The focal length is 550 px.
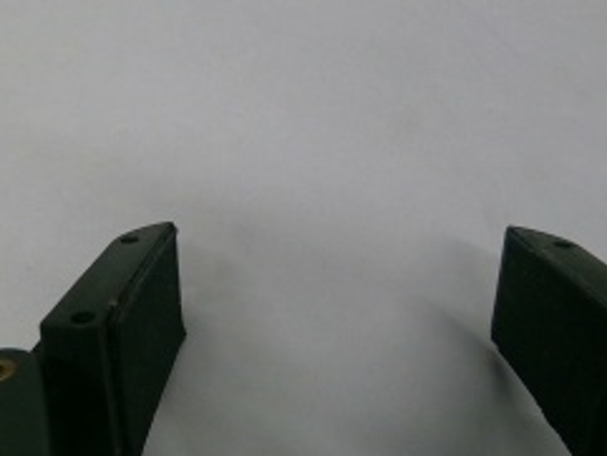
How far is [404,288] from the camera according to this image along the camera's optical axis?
112mm

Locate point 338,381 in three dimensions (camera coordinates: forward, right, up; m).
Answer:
(0.101, 0.007, -0.028)

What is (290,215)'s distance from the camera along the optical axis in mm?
118

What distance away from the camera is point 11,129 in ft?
0.402

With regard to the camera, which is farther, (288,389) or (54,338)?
(288,389)

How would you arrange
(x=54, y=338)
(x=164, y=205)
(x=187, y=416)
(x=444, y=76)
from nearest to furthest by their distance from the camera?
(x=54, y=338), (x=187, y=416), (x=164, y=205), (x=444, y=76)

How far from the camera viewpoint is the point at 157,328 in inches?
3.00

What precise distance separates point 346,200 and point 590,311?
60 mm

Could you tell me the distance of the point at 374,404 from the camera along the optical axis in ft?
0.326

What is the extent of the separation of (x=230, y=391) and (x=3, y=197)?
63 mm

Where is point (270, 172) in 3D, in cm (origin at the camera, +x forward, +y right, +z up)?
(12.4, -0.7, 1.2)

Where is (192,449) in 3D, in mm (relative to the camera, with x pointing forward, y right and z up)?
(92, -19, -38)

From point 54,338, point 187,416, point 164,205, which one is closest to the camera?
point 54,338

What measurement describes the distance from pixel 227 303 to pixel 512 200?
6.9 centimetres

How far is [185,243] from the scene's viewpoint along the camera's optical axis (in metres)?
0.112

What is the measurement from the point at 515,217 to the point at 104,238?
8.9cm

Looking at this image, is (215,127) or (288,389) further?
(215,127)

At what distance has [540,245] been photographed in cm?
8.6

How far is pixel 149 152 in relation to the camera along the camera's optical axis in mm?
123

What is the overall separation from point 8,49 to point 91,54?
20 millimetres

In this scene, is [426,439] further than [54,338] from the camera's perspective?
Yes

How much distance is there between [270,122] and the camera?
0.131 meters
